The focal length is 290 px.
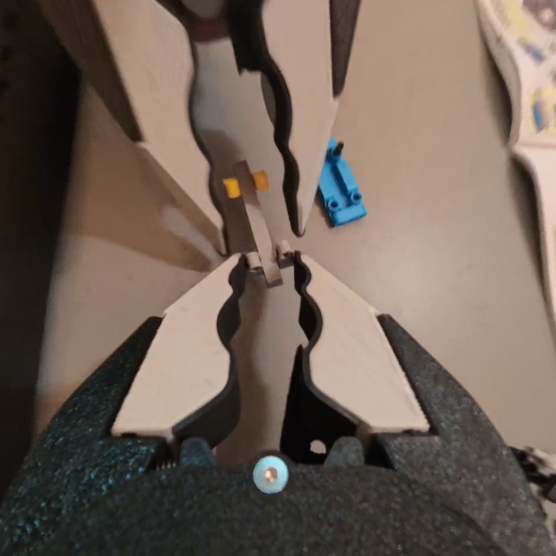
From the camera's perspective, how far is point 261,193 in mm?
191

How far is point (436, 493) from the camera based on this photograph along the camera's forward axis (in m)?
0.05

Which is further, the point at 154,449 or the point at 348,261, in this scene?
the point at 348,261

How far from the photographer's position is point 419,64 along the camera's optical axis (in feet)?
0.74

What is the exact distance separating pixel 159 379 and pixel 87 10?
106 millimetres

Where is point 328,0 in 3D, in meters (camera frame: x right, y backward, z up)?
(0.016, -0.101, 0.092)

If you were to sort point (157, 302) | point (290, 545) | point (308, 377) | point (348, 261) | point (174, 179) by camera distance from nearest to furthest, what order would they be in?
point (290, 545) → point (308, 377) → point (174, 179) → point (157, 302) → point (348, 261)

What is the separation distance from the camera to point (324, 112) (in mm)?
121

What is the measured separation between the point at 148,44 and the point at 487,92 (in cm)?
24.9

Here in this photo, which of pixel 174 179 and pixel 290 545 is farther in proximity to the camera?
pixel 174 179

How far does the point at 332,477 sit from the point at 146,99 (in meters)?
0.12

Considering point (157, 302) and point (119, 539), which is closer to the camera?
point (119, 539)

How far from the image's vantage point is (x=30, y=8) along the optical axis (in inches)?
6.82

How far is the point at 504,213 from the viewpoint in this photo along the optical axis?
209mm

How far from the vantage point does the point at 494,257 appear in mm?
201

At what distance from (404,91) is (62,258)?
0.25m

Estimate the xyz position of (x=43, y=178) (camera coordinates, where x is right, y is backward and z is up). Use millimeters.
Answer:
(-129, -162, 54)

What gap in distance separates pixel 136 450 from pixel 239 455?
11.7 centimetres

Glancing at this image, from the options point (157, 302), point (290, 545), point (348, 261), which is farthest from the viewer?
point (348, 261)

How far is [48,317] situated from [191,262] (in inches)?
3.21

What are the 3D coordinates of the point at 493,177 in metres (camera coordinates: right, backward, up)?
(0.152, -0.214, 0.071)

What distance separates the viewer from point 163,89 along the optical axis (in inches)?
4.01

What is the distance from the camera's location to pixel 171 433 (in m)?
0.06
